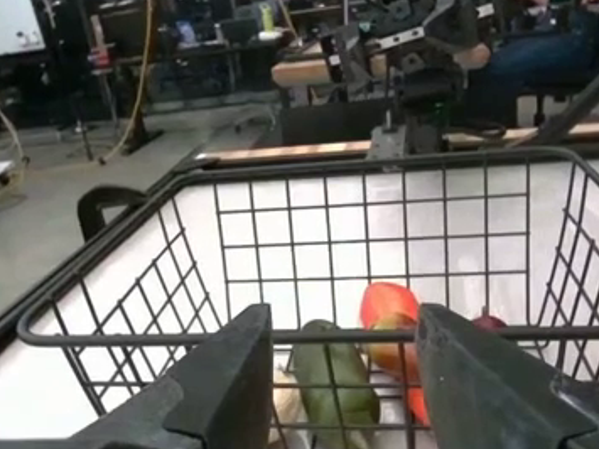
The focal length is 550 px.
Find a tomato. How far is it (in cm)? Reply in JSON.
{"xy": [387, 297], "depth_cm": 37.6}
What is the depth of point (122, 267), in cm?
58.1
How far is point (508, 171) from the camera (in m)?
0.688
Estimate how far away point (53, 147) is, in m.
4.546
